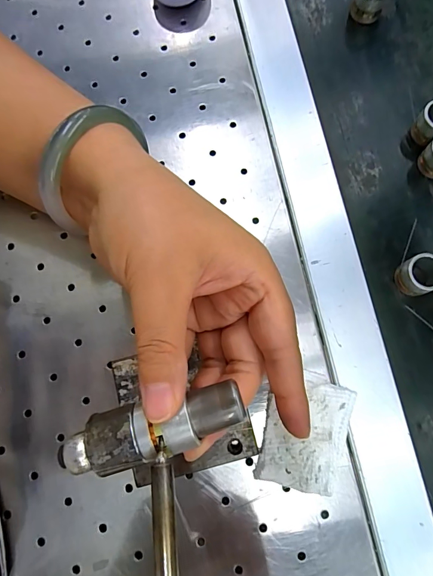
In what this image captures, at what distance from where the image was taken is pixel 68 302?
10.43 inches

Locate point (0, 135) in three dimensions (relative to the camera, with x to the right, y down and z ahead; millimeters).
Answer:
(-111, -79, 194)

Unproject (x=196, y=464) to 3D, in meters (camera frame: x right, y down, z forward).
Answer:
(-0.012, 0.108, 0.226)

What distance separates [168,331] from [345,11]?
0.315 meters

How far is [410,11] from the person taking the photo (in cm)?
29.3

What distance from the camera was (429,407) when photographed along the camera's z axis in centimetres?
23.6

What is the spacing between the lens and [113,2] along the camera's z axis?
306 mm

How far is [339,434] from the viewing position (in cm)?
22.7

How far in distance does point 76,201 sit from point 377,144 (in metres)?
0.222

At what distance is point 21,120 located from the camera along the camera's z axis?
0.192 metres

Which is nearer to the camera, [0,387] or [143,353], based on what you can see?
[143,353]

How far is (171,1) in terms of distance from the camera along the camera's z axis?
0.295 metres

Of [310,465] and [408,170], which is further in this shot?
[408,170]

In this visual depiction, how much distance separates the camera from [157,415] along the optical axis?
0.143 m

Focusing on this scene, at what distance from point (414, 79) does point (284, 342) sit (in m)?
0.256

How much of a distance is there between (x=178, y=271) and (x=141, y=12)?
0.270m

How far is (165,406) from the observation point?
0.143 metres

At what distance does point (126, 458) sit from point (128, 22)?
12.87 inches

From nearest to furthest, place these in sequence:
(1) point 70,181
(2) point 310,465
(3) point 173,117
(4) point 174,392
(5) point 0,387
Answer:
(4) point 174,392, (1) point 70,181, (2) point 310,465, (5) point 0,387, (3) point 173,117

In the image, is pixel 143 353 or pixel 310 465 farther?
pixel 310 465

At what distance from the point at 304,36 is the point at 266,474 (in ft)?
1.088

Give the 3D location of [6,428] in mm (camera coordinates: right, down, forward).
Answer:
(-142, 95, 256)

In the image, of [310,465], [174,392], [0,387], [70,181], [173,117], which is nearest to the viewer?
[174,392]
